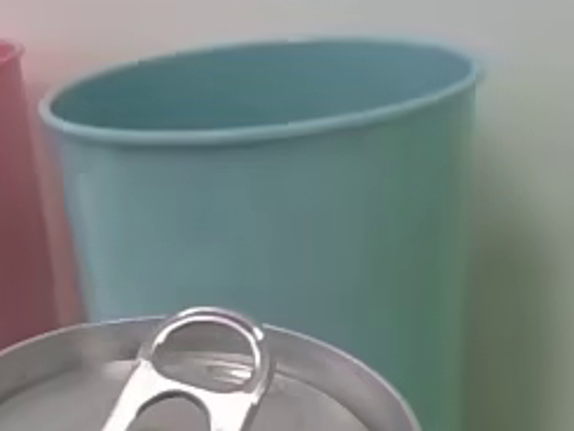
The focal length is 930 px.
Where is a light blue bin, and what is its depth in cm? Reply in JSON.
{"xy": [350, 195], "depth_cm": 28.8}
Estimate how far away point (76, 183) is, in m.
0.32
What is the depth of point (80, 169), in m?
0.31
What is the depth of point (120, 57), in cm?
50.7
